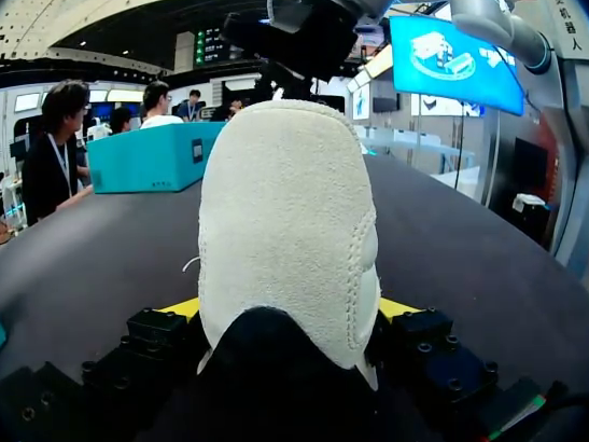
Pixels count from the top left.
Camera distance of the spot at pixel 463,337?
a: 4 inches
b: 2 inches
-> a
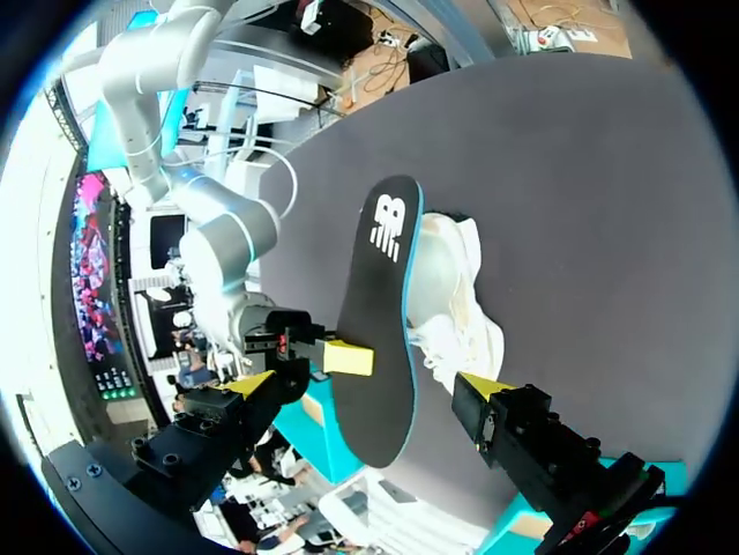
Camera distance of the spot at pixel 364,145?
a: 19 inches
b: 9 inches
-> a
